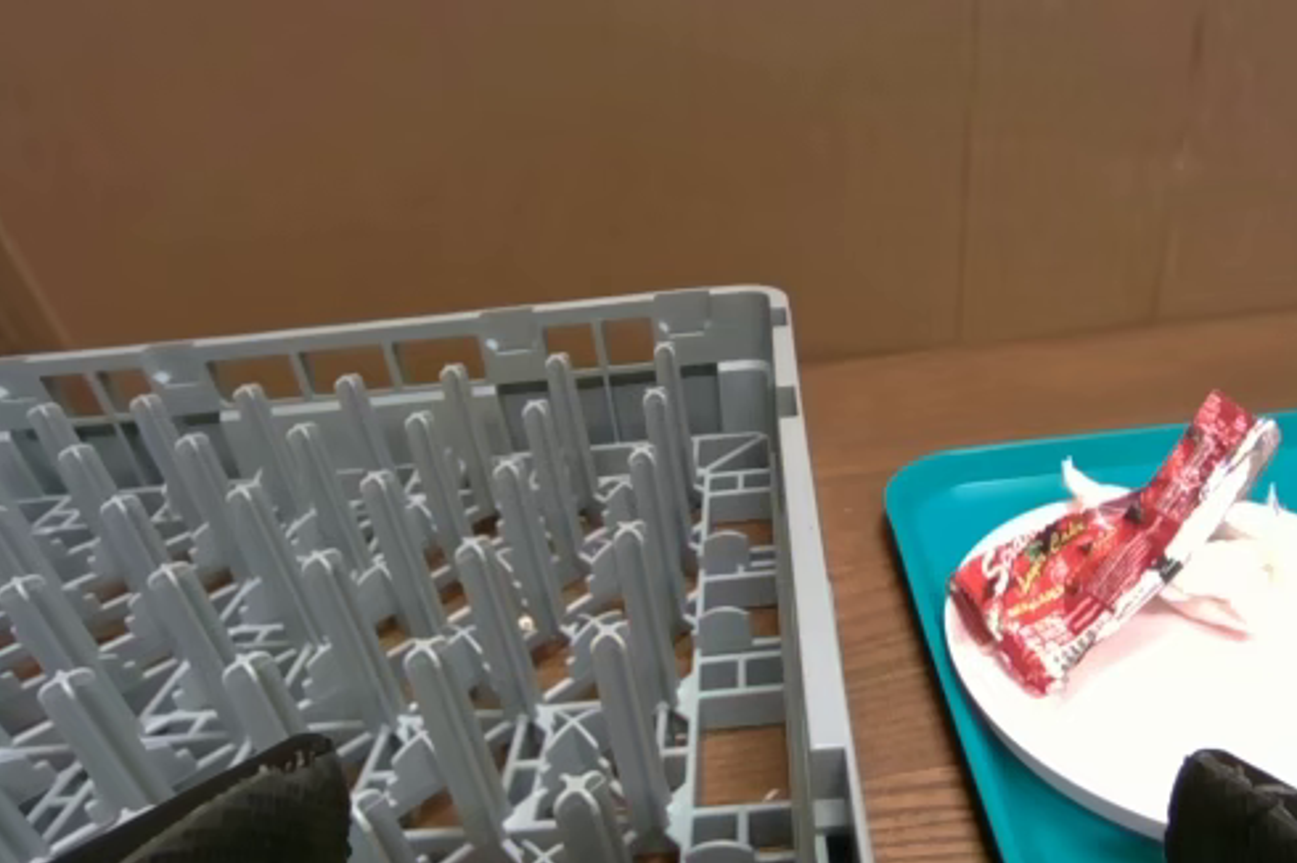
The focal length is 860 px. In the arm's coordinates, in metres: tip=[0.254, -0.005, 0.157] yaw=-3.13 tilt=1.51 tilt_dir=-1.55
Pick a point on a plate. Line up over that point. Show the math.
Plate: pixel (1290, 692)
Where the gripper would land: below the image
Offset right in the image ≈ 0.178 m
Offset up in the image ≈ 0.161 m
Image right, in the arm's axes = (cos(yaw), sin(yaw)) = (cos(-3.13), sin(-3.13)) = (-1.000, -0.012)
Image up, in the arm's axes = (-sin(yaw), cos(yaw)) = (0.012, -1.000)
Move = offset right · image right + offset up · image up = 0.178 · (-1.000, -0.012) + 0.161 · (0.012, -1.000) = (-0.176, -0.163) m
New position = tip + move = (0.254, -0.005) + (-0.176, -0.163) = (0.078, -0.168) m
Length of the move = √((-0.176)² + (-0.163)²) = 0.240 m
Lined up before moving (within 0.02 m)? 0.240 ≥ 0.02, so no
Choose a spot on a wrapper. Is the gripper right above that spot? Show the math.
Wrapper: pixel (1118, 541)
Where the gripper would land: below the image
Offset right in the image ≈ 0.126 m
Offset up in the image ≈ 0.204 m
Image right, in the arm's axes = (cos(yaw), sin(yaw)) = (cos(-3.13), sin(-3.13)) = (-1.000, -0.012)
Image up, in the arm's axes = (-sin(yaw), cos(yaw)) = (0.012, -1.000)
Move = offset right · image right + offset up · image up = 0.126 · (-1.000, -0.012) + 0.204 · (0.012, -1.000) = (-0.124, -0.206) m
New position = tip + move = (0.254, -0.005) + (-0.124, -0.206) = (0.130, -0.211) m
Length of the move = √((-0.124)² + (-0.206)²) = 0.240 m
Lined up (within 0.02 m)? 0.240 ≥ 0.02, so no
